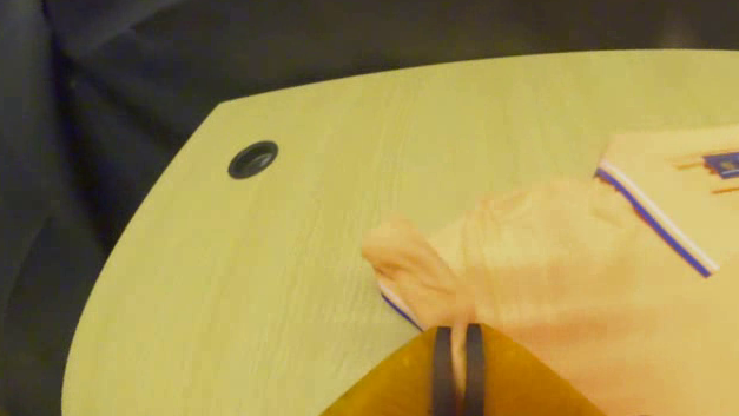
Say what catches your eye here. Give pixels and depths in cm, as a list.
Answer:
- orange polo shirt (704,316): 12.5 cm
- wooden table (268,269): 25.3 cm

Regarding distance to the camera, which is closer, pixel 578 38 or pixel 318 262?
pixel 318 262

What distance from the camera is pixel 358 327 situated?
0.203m

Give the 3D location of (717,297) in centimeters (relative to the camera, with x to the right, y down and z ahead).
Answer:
(17.1, 6.1, 12.7)

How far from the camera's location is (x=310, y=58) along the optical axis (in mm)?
461

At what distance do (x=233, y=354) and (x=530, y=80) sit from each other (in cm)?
36.1

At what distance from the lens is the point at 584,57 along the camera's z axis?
0.330 meters

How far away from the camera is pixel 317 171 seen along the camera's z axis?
31.3 cm

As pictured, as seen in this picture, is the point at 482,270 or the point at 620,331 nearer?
the point at 620,331

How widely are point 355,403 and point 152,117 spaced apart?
729 millimetres

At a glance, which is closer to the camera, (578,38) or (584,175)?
(584,175)

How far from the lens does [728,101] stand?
213mm

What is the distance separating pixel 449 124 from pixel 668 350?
0.254 meters

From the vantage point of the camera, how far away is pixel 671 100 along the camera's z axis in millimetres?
240

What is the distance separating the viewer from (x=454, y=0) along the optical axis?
0.357 metres

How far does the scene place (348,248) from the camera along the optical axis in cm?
24.6

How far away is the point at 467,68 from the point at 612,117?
178 mm

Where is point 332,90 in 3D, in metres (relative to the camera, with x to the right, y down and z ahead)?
(-0.047, -0.154, 0.423)
